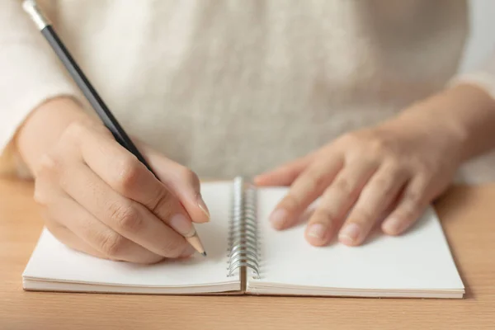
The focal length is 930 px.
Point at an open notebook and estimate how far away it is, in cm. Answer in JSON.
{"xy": [263, 257], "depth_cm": 59.6}
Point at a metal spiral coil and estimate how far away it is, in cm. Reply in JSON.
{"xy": [243, 230], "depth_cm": 62.1}
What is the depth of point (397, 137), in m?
0.69
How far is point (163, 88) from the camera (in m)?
0.78
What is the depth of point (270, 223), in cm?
63.6
